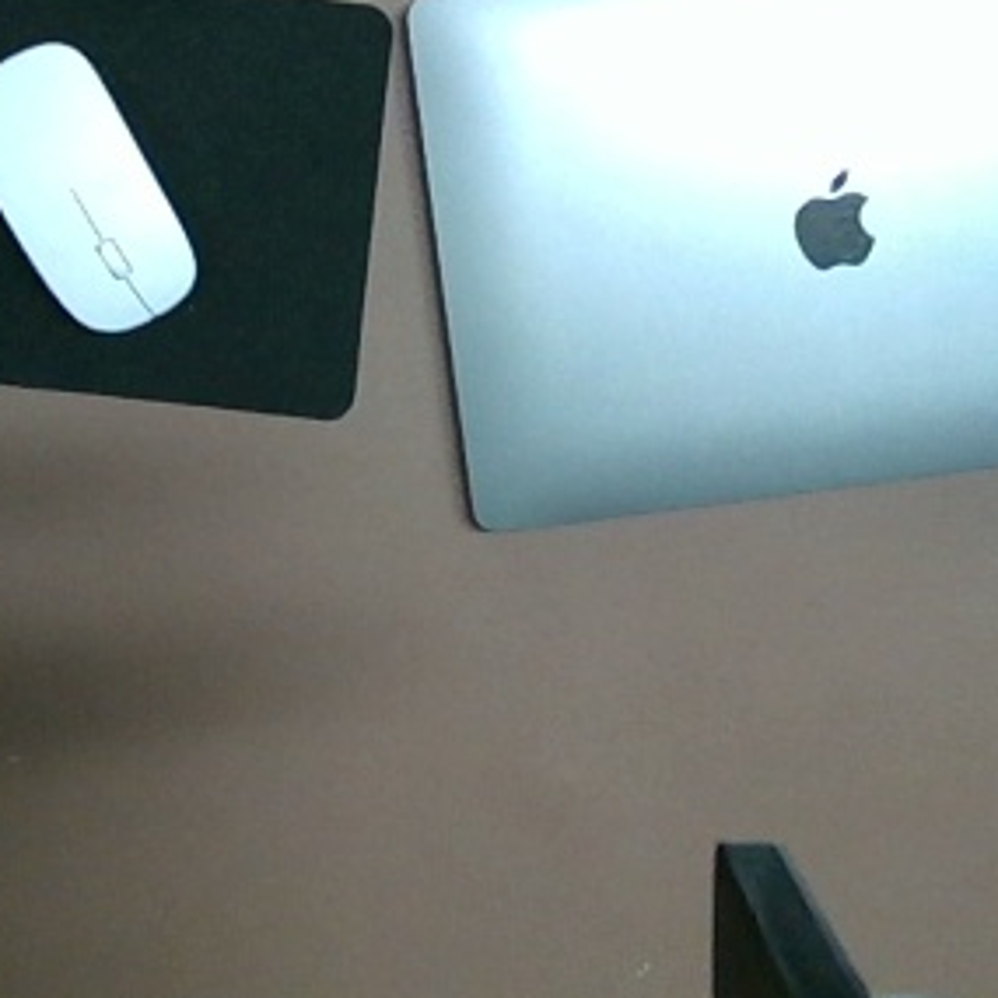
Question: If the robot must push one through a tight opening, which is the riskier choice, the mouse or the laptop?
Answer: the laptop

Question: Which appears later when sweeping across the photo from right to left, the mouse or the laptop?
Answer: the mouse

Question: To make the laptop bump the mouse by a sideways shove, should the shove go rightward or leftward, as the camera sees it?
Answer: leftward

